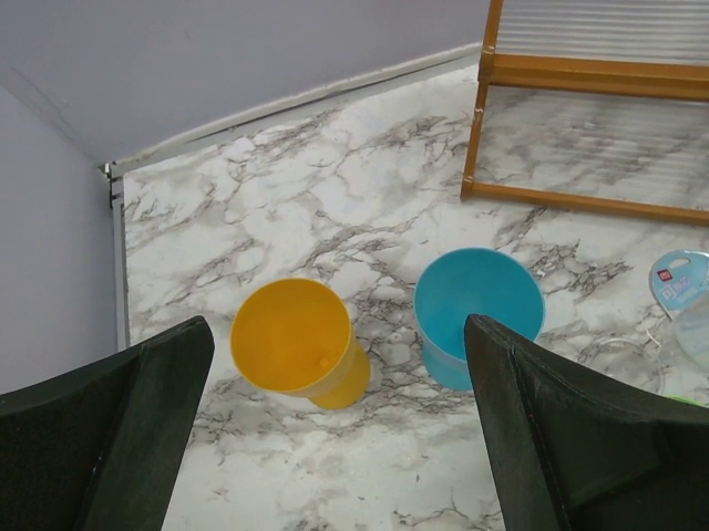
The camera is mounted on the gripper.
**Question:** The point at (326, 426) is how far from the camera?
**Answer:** roughly 430 millimetres

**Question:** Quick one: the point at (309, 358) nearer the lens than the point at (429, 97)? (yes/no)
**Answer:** yes

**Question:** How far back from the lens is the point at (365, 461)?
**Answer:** roughly 413 millimetres

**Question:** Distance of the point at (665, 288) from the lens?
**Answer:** roughly 432 millimetres

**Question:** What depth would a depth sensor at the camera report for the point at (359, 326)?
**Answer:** roughly 464 millimetres

